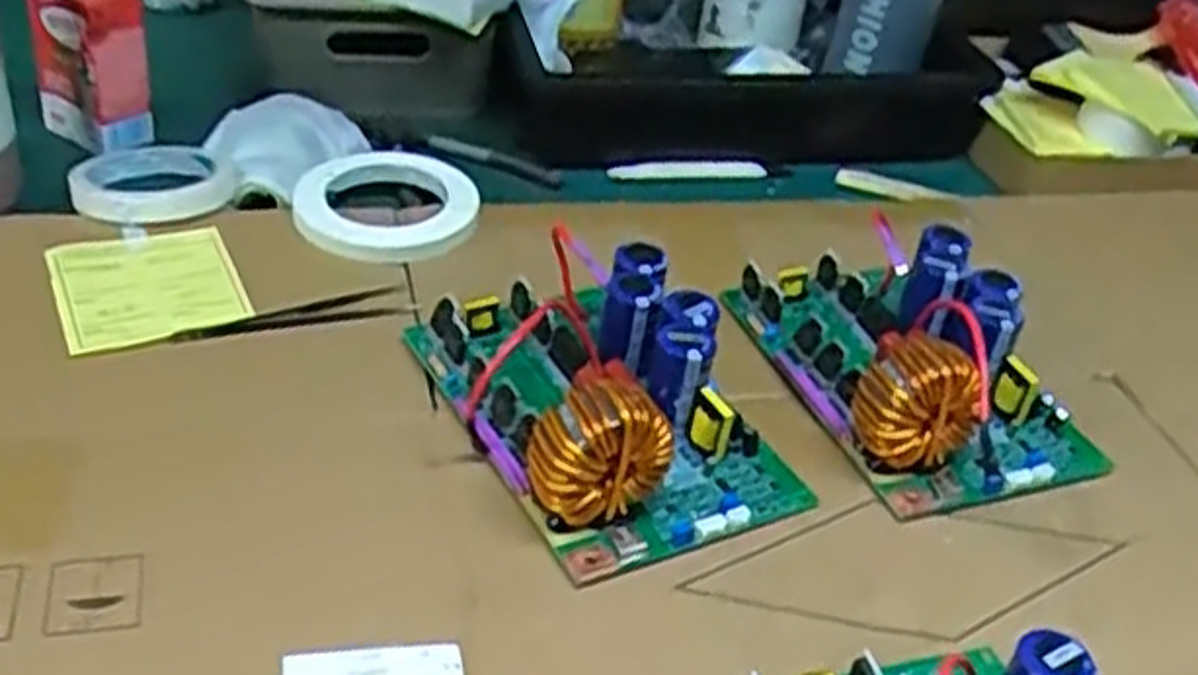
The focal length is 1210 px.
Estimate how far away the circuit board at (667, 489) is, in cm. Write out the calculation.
Opposite edges: (554, 228), (714, 542)
True size ≈ 17.8 cm
Size in pixels = sqrt((714 - 554)^2 + (542 - 228)^2) = 352 px
Distance from the camera = focal length * true size / size in pixels = 1210 * 17.8 / 352 = 61.2 cm
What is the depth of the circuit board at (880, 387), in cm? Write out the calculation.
Opposite edges: (875, 211), (1089, 480)
True size ≈ 19.0 cm
Size in pixels = sqrt((1089 - 875)^2 + (480 - 211)^2) = 344 px
Distance from the camera = focal length * true size / size in pixels = 1210 * 19.0 / 344 = 66.8 cm
